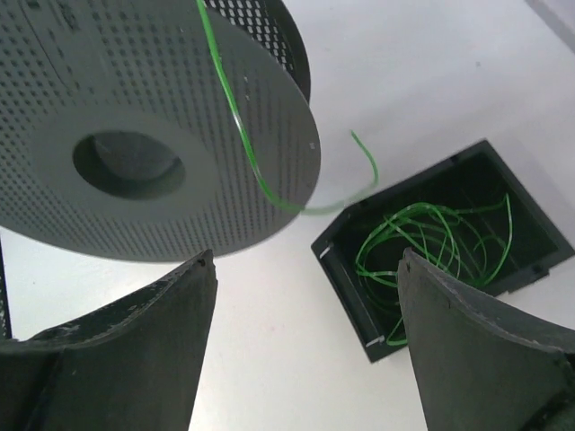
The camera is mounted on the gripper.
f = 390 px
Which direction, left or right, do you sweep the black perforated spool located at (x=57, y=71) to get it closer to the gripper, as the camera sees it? Right
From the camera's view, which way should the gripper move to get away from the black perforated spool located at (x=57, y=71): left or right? Right
